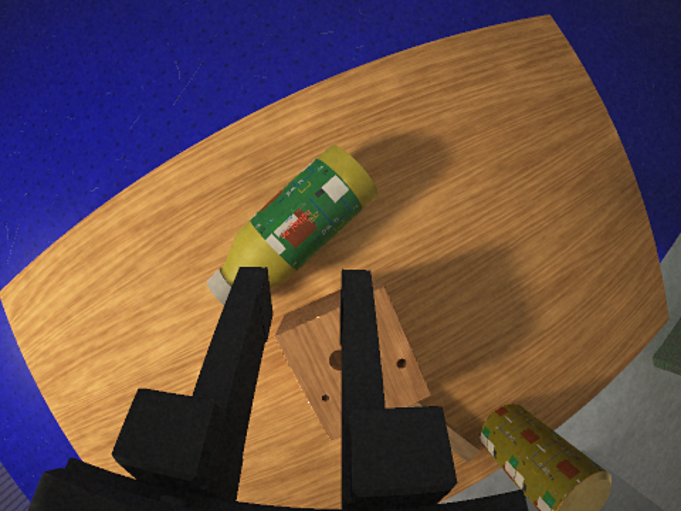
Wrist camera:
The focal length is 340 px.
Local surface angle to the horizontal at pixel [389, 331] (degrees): 0°
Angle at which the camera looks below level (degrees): 86°
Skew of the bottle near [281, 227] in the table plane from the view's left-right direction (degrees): 43°
